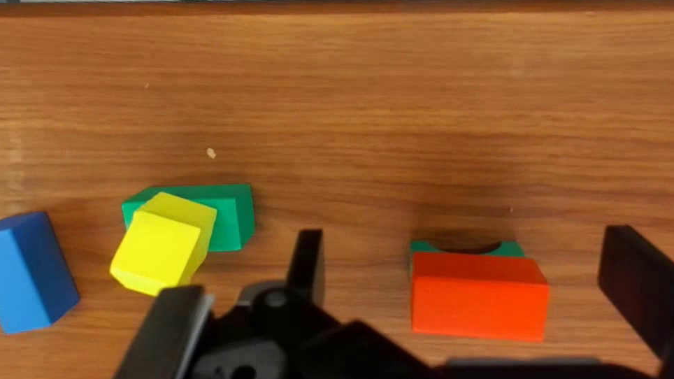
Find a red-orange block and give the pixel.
480,303
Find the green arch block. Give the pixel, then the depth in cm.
508,248, 28.6 centimeters
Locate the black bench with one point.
I can't see the black bench here.
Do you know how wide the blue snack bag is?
This image doesn't seem to have a blue snack bag in it.
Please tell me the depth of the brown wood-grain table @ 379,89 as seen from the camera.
27.3 centimeters.
